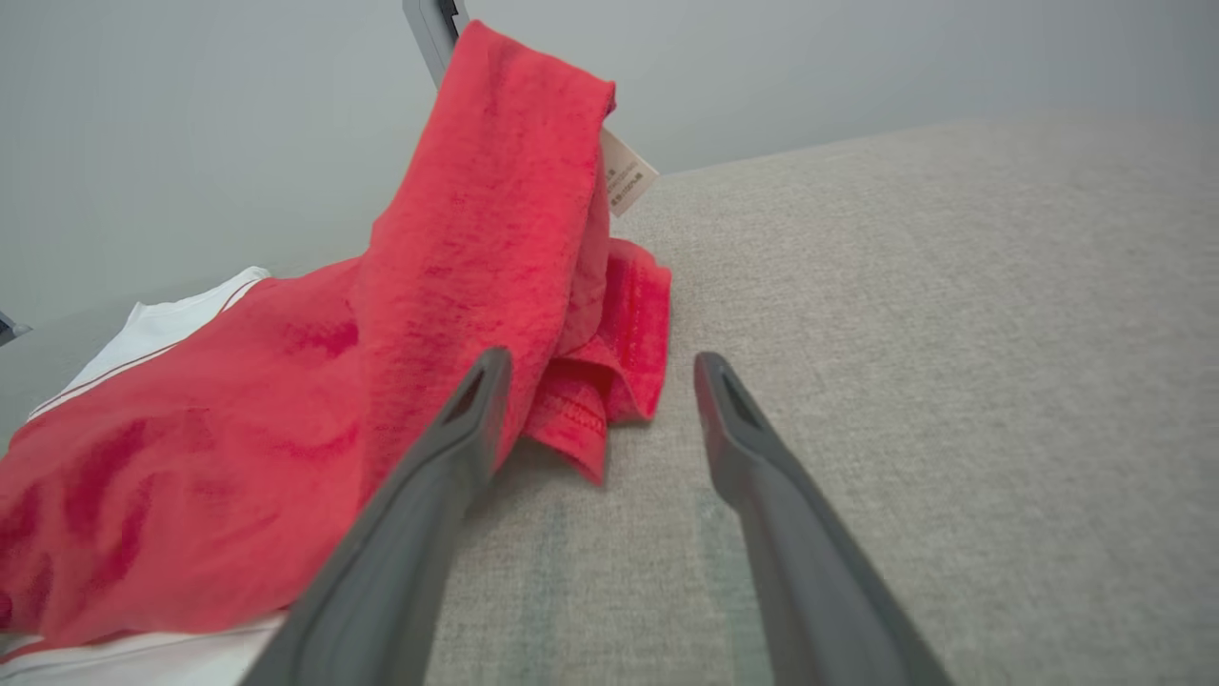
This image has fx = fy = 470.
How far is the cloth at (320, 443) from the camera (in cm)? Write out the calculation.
Actual size ~ 21.9 cm
Opposite edges: (105, 637), (604, 188)
Size in pixels = sqrt((604 - 105)**2 + (637 - 188)**2) = 671 px
Distance from the camera = focal length * actual size / size in pixels = 470 * 21.9 / 671 = 15.3 cm
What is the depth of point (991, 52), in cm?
49.1
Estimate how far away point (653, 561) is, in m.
0.13
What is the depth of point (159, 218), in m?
0.67
